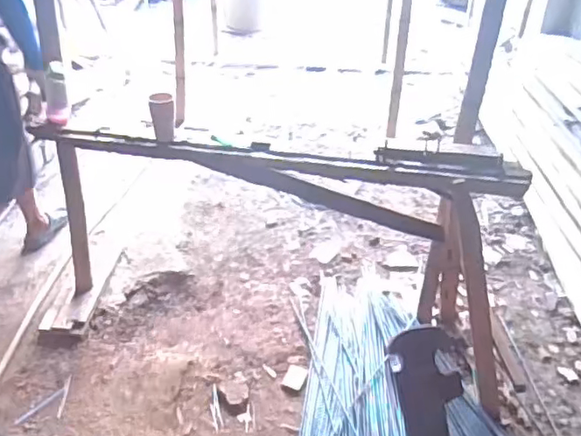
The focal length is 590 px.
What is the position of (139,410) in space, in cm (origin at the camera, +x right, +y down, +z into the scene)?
(-51.4, 65.4, 200.1)

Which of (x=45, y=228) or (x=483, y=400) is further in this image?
(x=45, y=228)

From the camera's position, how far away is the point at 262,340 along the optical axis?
7.669 ft

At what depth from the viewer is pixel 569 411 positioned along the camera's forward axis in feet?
7.020

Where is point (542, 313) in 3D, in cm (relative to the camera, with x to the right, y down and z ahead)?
(111.4, 42.4, 260.0)

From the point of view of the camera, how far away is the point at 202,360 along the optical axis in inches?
87.37

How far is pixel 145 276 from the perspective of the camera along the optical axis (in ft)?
8.490

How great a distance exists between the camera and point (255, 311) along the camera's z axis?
2.451 m

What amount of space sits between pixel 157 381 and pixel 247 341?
0.392m

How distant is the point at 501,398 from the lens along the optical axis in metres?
2.083

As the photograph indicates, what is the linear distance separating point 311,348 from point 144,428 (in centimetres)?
71.5

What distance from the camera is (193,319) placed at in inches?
96.39

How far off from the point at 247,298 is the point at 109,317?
0.585 meters

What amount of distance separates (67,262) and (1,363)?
1.722 feet

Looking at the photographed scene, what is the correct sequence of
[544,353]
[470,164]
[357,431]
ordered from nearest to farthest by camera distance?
[470,164] → [357,431] → [544,353]

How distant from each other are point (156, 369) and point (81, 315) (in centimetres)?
40.9

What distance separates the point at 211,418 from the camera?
1984 millimetres

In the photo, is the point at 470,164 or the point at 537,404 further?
the point at 537,404

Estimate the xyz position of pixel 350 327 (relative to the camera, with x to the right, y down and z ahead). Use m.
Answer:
(0.249, 0.453, 2.443)

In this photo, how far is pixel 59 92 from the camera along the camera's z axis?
1942 mm

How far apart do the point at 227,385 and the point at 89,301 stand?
0.705 meters

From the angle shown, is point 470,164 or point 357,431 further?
point 357,431

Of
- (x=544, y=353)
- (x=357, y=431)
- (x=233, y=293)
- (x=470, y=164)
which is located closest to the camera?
(x=470, y=164)
